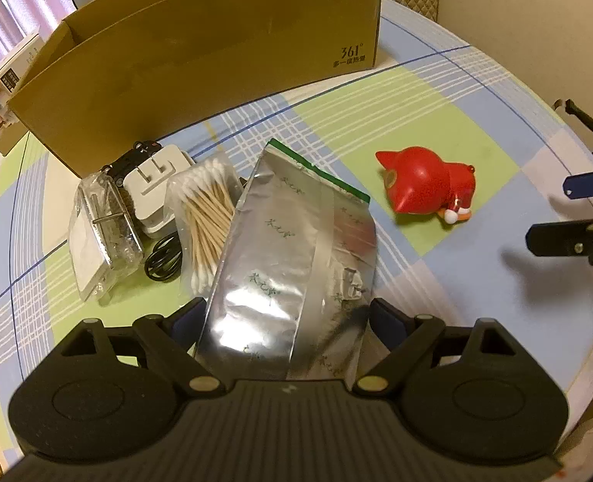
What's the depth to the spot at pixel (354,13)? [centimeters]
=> 18.7 cm.
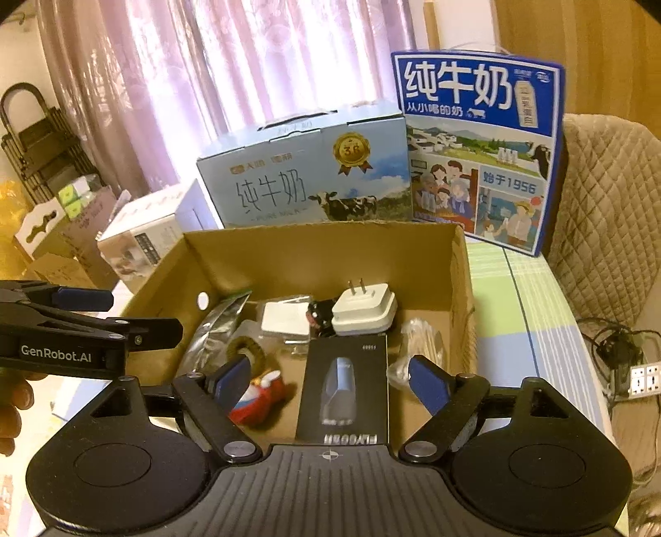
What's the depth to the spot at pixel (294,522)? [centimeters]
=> 3.8 cm.
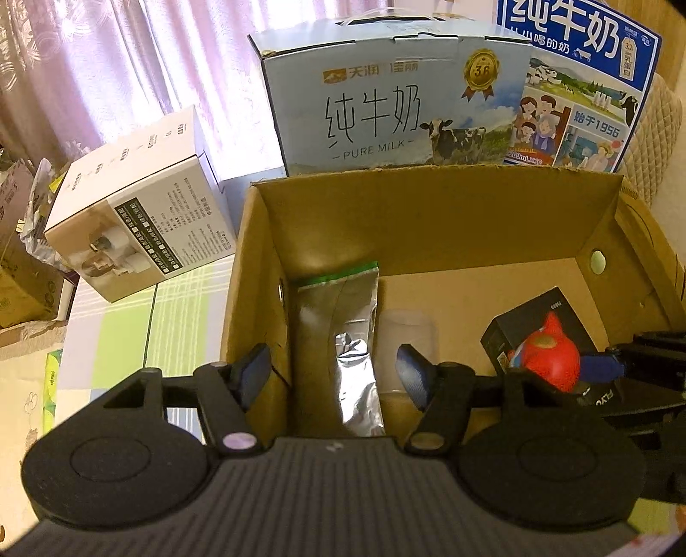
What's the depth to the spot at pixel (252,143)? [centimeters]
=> 118.8 cm.
